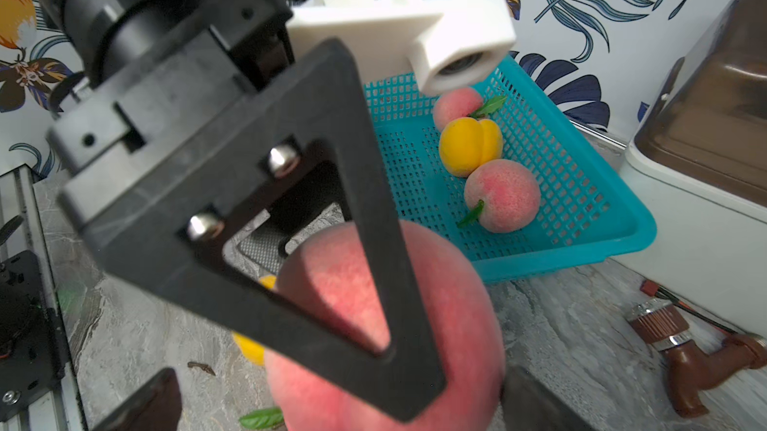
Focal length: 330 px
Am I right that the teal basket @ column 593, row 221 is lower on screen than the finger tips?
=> No
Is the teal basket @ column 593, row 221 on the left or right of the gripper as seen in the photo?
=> Right
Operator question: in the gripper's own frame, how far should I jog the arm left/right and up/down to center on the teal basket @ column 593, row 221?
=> 246 millimeters right and 75 millimeters down
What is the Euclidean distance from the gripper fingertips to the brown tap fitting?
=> 369 millimeters
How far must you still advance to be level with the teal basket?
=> 221 millimeters
